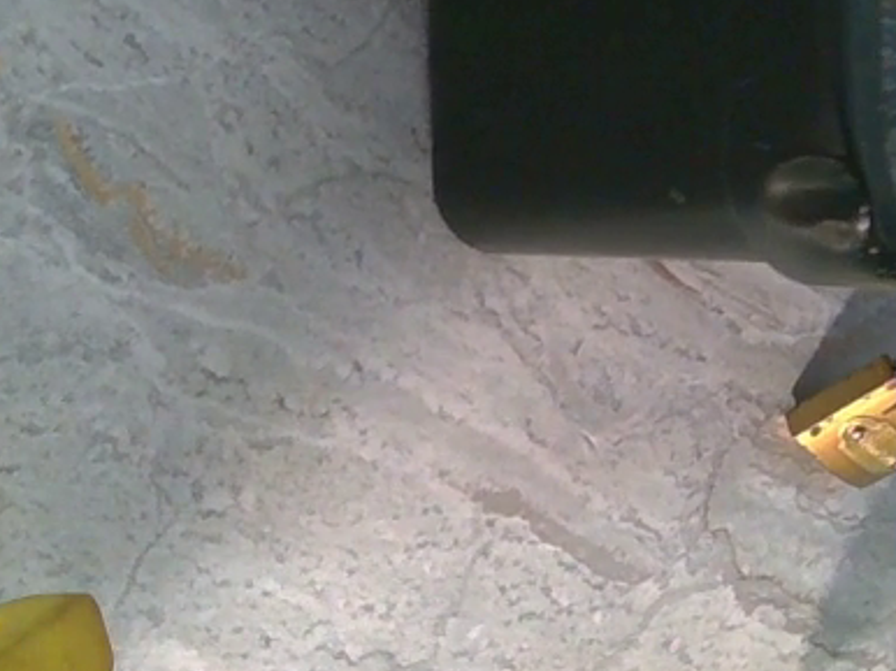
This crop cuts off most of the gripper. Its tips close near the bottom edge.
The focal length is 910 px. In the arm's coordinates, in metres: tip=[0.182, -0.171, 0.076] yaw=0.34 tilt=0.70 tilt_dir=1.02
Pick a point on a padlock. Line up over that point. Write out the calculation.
Padlock: at (869, 426)
Spot straight below the gripper: (293, 506)
Offset right in the picture ≈ 0.117 m
Offset up in the picture ≈ 0.005 m
Picture right, in the arm's axes = (cos(yaw), sin(yaw)) = (cos(0.34), sin(0.34)) = (0.943, 0.333)
Picture up, in the arm's axes = (-sin(yaw), cos(yaw)) = (-0.333, 0.943)
Move = offset right * picture right + offset up * picture up = 0.117 * (0.943, 0.333) + 0.005 * (-0.333, 0.943) = (0.109, 0.044) m
New position = tip + move = (0.182, -0.171) + (0.109, 0.044) = (0.291, -0.127) m
Length of the move = sqrt(0.109^2 + 0.044^2) = 0.118 m
Already lined up (within 0.02 m)? 0.118 >= 0.02, so no
